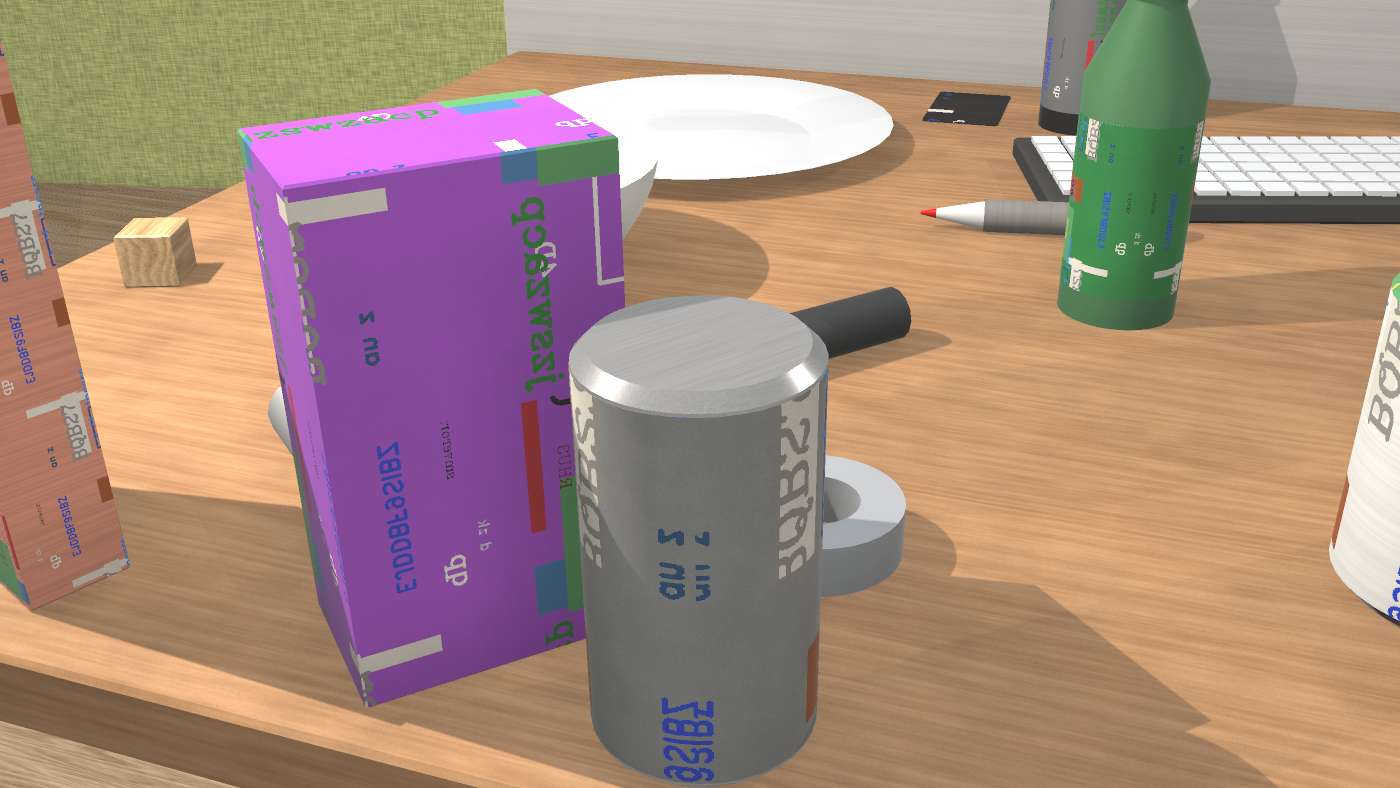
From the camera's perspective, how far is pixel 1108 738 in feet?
1.257

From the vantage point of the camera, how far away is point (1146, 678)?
407mm

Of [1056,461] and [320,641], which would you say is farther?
[1056,461]

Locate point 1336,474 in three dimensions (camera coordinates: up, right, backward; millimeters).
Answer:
(-31, 244, -513)

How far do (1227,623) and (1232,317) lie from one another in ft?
0.849

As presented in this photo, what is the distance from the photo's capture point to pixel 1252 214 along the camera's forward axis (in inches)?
29.96

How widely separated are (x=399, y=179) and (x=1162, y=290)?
1.358ft

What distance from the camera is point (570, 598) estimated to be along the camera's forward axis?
1.370ft

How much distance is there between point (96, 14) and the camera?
3.725 meters

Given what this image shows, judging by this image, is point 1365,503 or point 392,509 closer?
point 392,509

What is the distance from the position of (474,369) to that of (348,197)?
0.200 feet

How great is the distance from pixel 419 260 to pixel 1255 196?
22.66 inches

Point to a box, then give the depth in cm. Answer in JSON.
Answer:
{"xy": [437, 368], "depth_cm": 36.4}

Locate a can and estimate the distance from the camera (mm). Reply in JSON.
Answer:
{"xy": [701, 533], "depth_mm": 326}

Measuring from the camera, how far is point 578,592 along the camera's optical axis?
1.372 feet

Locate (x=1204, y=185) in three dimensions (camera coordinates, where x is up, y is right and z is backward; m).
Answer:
(0.121, 0.292, -0.774)

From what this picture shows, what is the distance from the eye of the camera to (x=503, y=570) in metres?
0.401

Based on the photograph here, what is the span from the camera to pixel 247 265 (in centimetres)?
72.7

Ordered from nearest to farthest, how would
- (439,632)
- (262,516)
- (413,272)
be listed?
1. (413,272)
2. (439,632)
3. (262,516)
